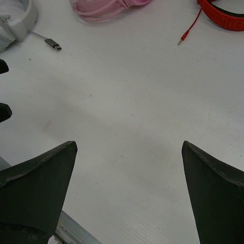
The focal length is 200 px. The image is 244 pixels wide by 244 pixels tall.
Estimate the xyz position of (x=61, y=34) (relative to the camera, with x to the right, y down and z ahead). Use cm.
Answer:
(-14.7, -21.3, 50.0)

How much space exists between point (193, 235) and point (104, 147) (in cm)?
20.6

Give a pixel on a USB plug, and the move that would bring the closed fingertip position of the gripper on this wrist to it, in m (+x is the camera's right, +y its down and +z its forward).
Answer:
[53,45], offset (-0.164, -0.197, 0.326)

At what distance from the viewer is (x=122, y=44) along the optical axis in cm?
44.3

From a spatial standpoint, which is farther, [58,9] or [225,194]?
[58,9]

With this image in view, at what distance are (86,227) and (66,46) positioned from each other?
391 millimetres

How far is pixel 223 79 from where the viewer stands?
35.7cm

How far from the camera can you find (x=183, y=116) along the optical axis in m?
0.354

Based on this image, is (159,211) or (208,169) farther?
(159,211)

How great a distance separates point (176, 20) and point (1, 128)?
1.470ft

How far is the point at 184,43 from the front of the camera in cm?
40.4

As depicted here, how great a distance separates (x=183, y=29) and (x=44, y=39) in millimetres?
336

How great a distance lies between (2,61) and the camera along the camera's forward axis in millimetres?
237

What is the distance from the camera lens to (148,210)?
31.5 cm

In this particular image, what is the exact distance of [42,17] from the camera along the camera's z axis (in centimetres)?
53.9

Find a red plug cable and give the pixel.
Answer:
(187, 31)

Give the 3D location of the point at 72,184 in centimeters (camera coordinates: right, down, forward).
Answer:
(-8.9, 11.3, 36.3)

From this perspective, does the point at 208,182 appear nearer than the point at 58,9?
Yes

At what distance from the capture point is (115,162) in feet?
1.172
